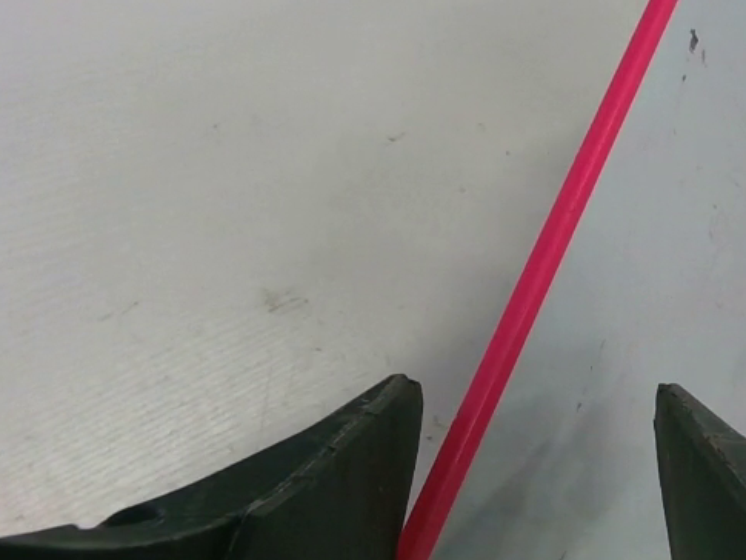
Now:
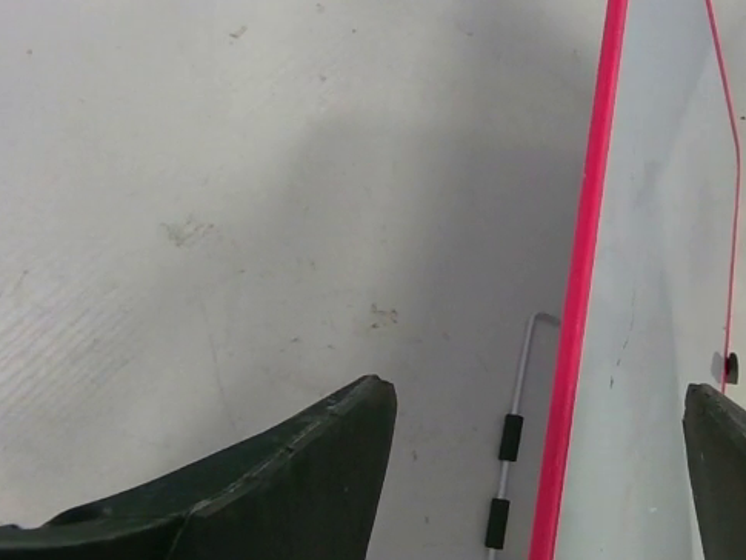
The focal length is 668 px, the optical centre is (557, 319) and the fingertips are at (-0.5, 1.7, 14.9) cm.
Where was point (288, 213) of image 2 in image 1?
[382, 306]
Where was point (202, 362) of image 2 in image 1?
[249, 424]
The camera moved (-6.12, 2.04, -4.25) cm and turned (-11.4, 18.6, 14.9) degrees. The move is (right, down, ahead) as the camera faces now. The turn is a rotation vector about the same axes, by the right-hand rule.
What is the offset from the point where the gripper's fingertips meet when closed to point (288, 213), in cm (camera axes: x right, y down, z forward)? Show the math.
Match in image 1: (382, 306)
Lens distortion: small
Without the rotation = (382, 306) rotated by (11.4, -18.6, -14.9) degrees = (98, 244)
Parallax in x = 98 - 288 = -190 px
Pixels from centre = 98 - 557 = -459 px
Depth = (focal length · move right - pixels from centre · move ahead) / parallax = (668 · (-6.12) - (-459) · (-4.25)) / (-190) = (-4088.16 - 1950.75) / (-190) = -6038.91 / (-190) = 31.8 cm
Right of the camera = (x - centre x) · depth / focal length = (288 - 557) · 31.8 / 668 = -12.8 cm
Down from the camera = (y - centre y) · depth / focal length = (213 - 319) · 31.8 / 668 = -5.0 cm
From the fingertips = (right, down, depth) - fingertips = (-12.8, -5.0, 31.8) - (-0.5, 1.7, 14.9) = (-12.3, -6.7, 16.9) cm
Would the fingertips close on that exact spot? no
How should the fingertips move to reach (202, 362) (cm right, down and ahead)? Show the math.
Match in image 1: (249, 424)
Lens distortion: small
Without the rotation = (249, 424) rotated by (11.4, -18.6, -14.9) degrees = (-25, 422)
Parallax in x = -25 - 202 = -227 px
Pixels from centre = -25 - 557 = -582 px
Depth = (focal length · move right - pixels from centre · move ahead) / parallax = (668 · (-6.12) - (-582) · (-4.25)) / (-227) = (-4088.16 - 2473.5) / (-227) = -6561.66 / (-227) = 28.9 cm
Right of the camera = (x - centre x) · depth / focal length = (202 - 557) · 28.9 / 668 = -15.4 cm
Down from the camera = (y - centre y) · depth / focal length = (362 - 319) · 28.9 / 668 = 1.9 cm
From the fingertips = (right, down, depth) - fingertips = (-15.4, 1.9, 28.9) - (-0.5, 1.7, 14.9) = (-14.9, 0.2, 14.0) cm
Would the fingertips close on that exact spot? no
